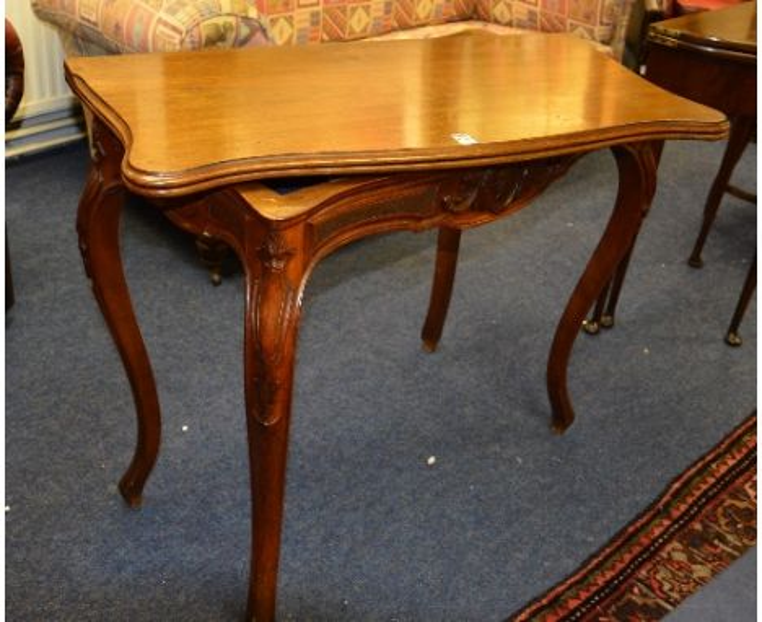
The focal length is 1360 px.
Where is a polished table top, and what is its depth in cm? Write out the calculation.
Pixel: (370, 106)
Edges: (101, 116), (712, 111)
Size in the image = √((712 − 101)² + (116 − 111)²) = 611 px
Physical size ≈ 87.7 cm
Distance from the camera = focal length × physical size / size in the image = 1360 × 87.7 / 611 = 195.2 cm
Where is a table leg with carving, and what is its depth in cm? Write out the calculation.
Pixel: (119, 300)
Edges: (93, 127), (139, 502)
Size in the image = √((139 − 93)² + (502 − 127)²) = 378 px
Physical size ≈ 56.5 cm
Distance from the camera = focal length × physical size / size in the image = 1360 × 56.5 / 378 = 203.3 cm
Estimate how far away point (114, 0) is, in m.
2.805
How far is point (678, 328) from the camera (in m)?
2.941
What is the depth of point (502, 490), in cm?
239.4
